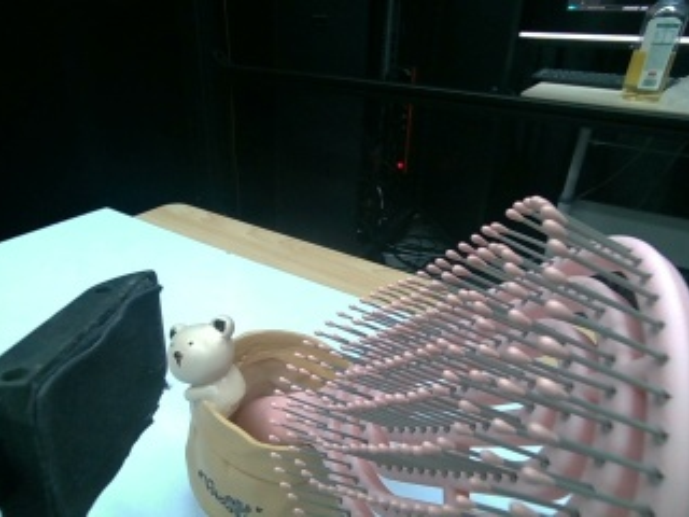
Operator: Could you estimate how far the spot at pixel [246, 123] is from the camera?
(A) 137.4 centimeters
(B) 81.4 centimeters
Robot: (A) 137.4 centimeters
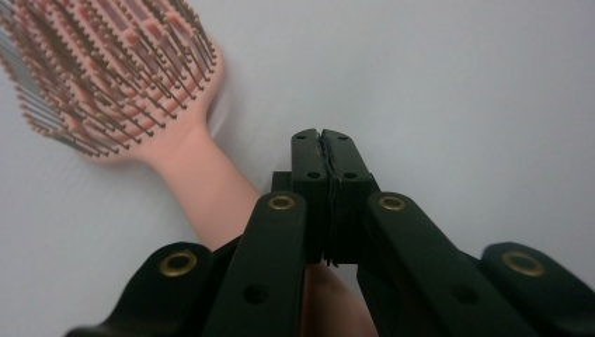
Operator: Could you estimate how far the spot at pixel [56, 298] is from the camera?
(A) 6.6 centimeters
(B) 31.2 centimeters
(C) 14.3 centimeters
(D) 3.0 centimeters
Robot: (C) 14.3 centimeters
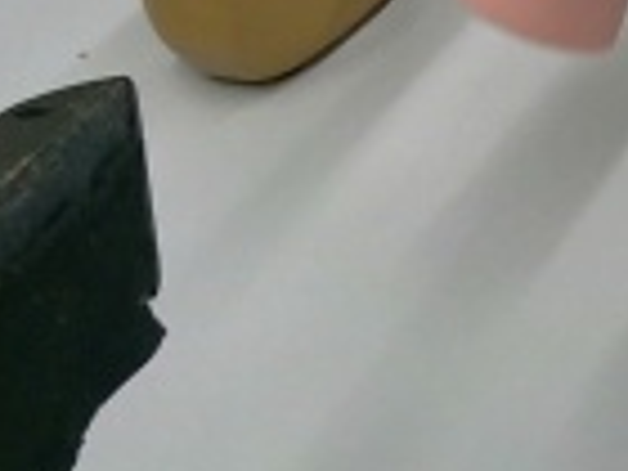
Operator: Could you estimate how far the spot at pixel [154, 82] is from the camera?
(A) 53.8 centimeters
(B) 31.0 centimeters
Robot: (B) 31.0 centimeters
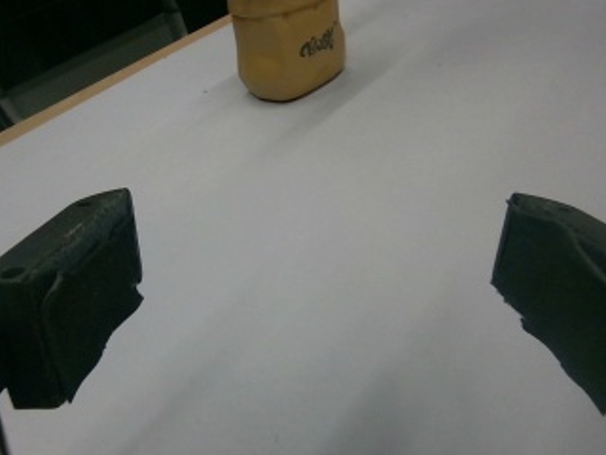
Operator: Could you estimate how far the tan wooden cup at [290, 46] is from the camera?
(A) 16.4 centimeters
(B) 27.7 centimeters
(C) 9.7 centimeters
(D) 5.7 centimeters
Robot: (B) 27.7 centimeters
